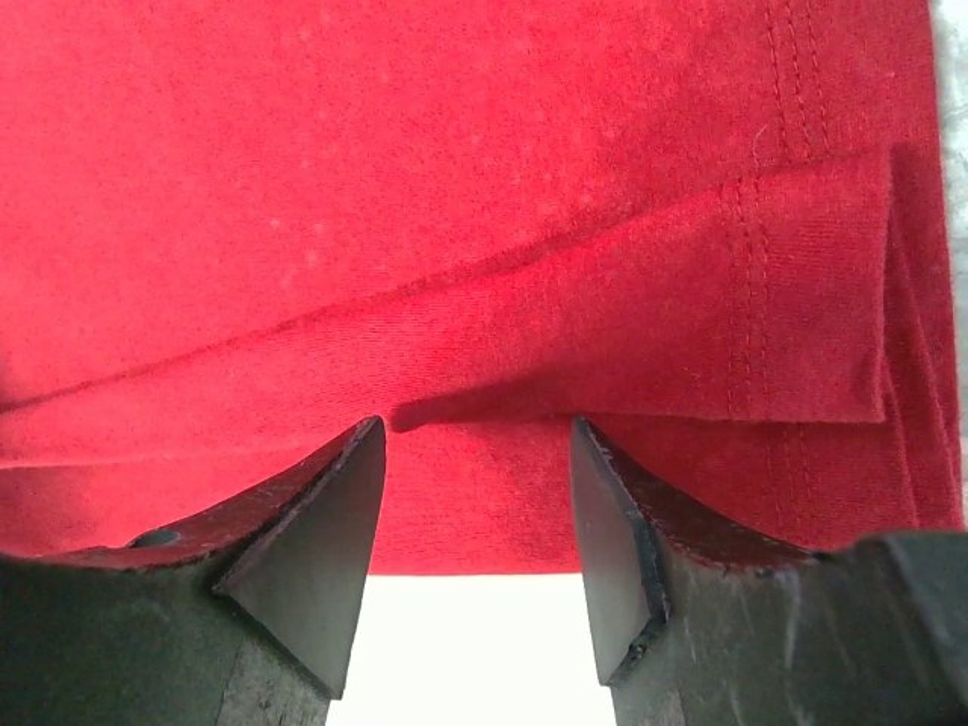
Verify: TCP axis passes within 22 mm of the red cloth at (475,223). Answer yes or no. no
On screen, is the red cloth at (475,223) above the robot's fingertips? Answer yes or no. yes
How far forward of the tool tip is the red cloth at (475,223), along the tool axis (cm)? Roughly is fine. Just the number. 4
